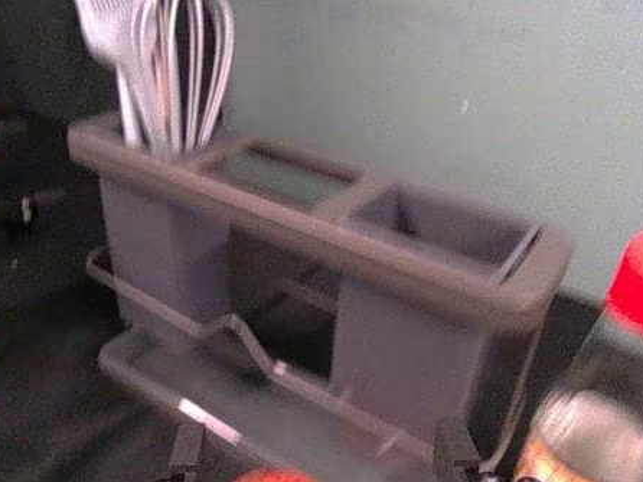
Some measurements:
camera distance: the spot at (103, 169) less than the spot at (353, 237)?
[A] Yes
[B] No

B

How far away does the spot at (198, 147) sit from the point where this was shot?
[A] 273 mm
[B] 182 mm
[C] 410 mm

A

Can you tell me which is farther away, the spot at (522, 42) or the spot at (274, 224)?
[A] the spot at (522, 42)
[B] the spot at (274, 224)

A

depth of the spot at (317, 85)
[A] 426 mm
[B] 861 mm

B

